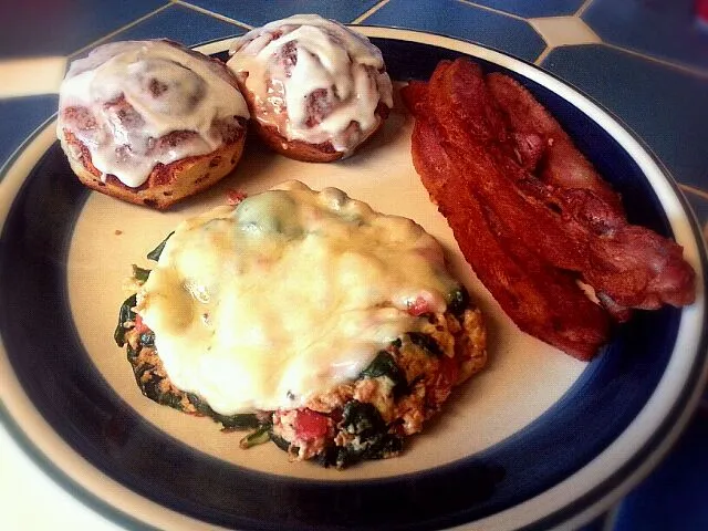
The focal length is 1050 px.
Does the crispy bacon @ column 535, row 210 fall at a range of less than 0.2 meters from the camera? nope
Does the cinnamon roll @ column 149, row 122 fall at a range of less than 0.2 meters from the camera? nope
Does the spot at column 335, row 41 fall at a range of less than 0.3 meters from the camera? nope
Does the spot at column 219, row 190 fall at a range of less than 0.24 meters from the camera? nope
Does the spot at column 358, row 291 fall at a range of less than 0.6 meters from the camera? yep
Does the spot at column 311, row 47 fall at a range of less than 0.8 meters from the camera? yep
